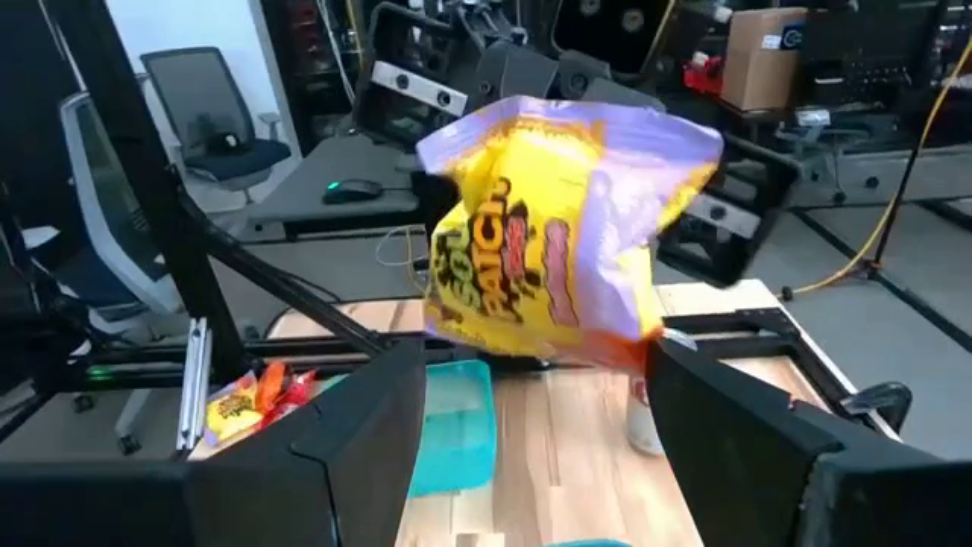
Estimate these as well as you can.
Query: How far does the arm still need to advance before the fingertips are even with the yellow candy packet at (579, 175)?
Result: 1.1 centimetres
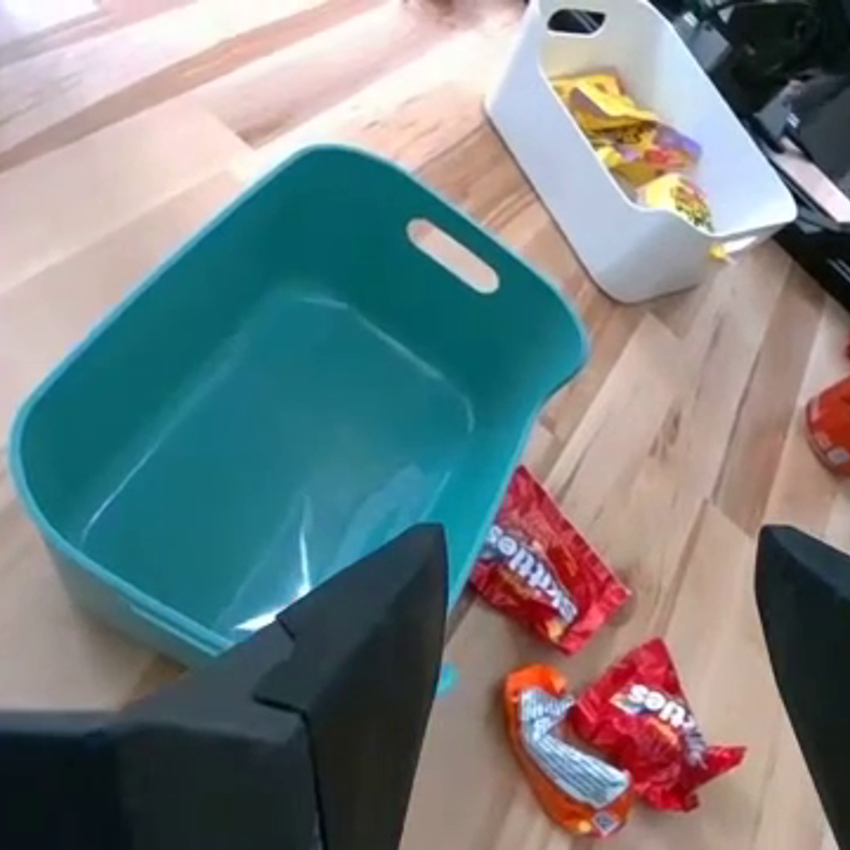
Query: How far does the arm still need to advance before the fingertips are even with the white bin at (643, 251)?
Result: 37.1 centimetres
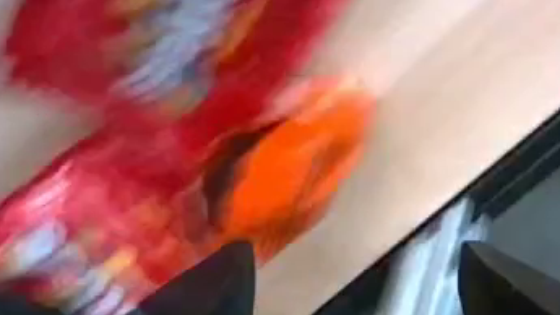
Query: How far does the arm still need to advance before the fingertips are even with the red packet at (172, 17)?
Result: 3.3 centimetres
